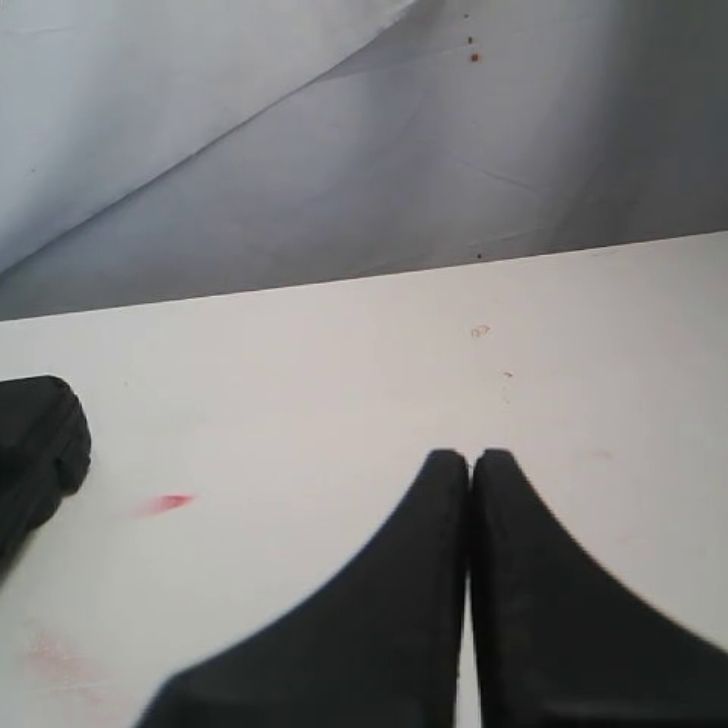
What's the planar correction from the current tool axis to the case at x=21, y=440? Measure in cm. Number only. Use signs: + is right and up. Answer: [-24.2, -12.9]
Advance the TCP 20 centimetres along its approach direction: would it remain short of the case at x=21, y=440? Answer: yes
